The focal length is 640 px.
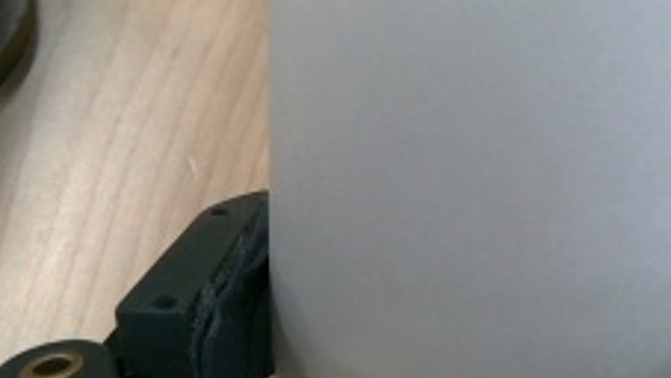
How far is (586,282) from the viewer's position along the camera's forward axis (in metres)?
0.062

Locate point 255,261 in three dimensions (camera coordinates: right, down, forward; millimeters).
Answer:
(-10, 10, 86)

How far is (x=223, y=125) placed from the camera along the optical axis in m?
0.208

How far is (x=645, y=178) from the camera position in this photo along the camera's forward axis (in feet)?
0.191

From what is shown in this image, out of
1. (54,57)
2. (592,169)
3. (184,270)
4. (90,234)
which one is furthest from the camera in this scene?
(54,57)

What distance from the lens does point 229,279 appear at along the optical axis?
0.079 m

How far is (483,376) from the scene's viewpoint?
0.067 m

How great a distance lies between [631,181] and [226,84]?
0.563 feet

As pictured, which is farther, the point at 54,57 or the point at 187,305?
the point at 54,57

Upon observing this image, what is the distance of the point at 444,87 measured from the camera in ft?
0.191

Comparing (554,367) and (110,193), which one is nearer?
(554,367)

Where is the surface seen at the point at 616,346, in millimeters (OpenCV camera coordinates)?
(30, 17, 65)

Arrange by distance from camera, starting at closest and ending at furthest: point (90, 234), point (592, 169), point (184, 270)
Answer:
point (592, 169) → point (184, 270) → point (90, 234)

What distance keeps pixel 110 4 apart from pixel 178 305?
0.171m

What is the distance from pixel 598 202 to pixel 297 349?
1.69 inches

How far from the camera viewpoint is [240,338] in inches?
3.22

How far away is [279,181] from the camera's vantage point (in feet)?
0.256

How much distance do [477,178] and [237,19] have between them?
182 mm

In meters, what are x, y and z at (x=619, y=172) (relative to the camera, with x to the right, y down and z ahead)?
(0.027, -0.002, 0.058)

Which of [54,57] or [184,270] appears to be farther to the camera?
[54,57]

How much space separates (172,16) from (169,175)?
58mm

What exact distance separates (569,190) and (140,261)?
147 millimetres

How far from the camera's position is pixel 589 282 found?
62 mm
